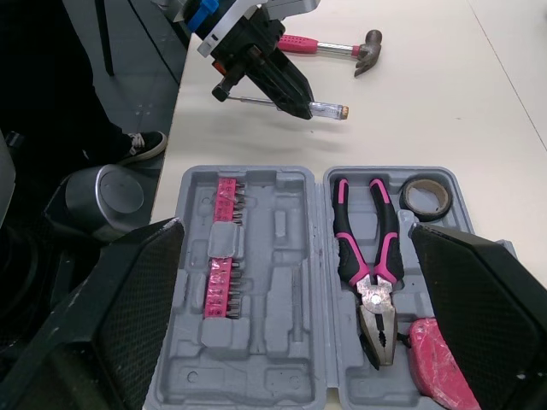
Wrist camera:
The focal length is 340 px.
Input: How much distance separates the camera from the spot at pixel [335, 114]?
Output: 32.2cm.
Input: What's the z-distance of the spot at pixel [398, 269] from the camera?
Output: 26.0cm.
Input: How far is the spot at pixel [50, 196] from me, looking through this camera?
Output: 38.4cm.
Input: The spot at pixel [328, 243] is how far from the camera?
Output: 27.4cm.
Input: What is the distance between the spot at pixel [335, 114] and the spot at pixel [398, 269], measured point to point?
Output: 15.7cm.
Input: Between the spot at pixel [181, 229] and the spot at pixel [244, 107], which is at greater depth?
Output: The spot at pixel [244, 107].
Input: Could you work out the distance between the spot at pixel [181, 229] and the spot at pixel [328, 243]?
Output: 18.9cm.
